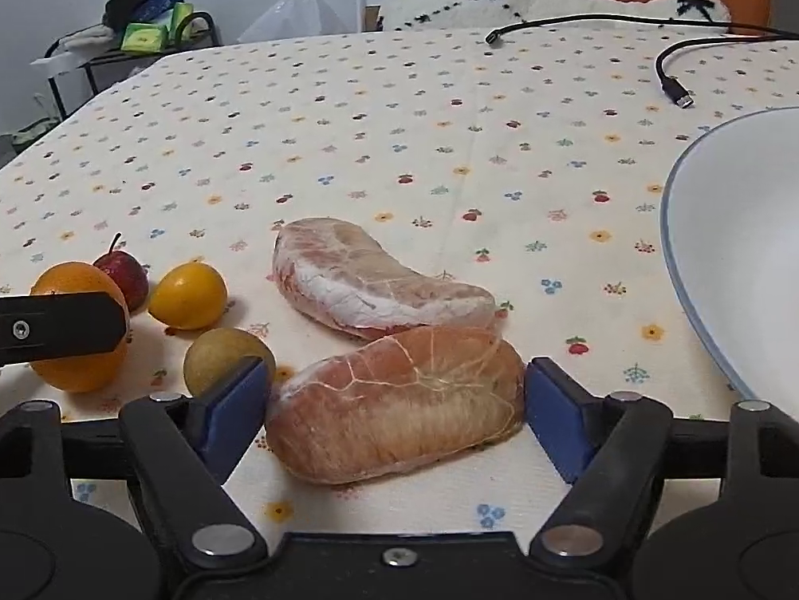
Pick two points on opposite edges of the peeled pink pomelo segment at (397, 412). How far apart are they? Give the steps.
Real span ~ 3.5 cm
Opposite edges: (374, 341), (416, 468)
Span in pixels = sqrt((416 - 374)**2 + (468 - 341)**2) = 134 px
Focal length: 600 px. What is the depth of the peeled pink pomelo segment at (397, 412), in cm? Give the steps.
Distance = focal length * real span / span in pixels = 600 * 3.5 / 134 = 15.7 cm
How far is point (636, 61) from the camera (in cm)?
36.7
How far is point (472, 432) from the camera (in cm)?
14.7
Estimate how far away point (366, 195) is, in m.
0.265
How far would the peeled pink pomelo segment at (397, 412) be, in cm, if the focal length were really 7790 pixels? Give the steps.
Distance = focal length * real span / span in pixels = 7790 * 3.5 / 134 = 203.5 cm
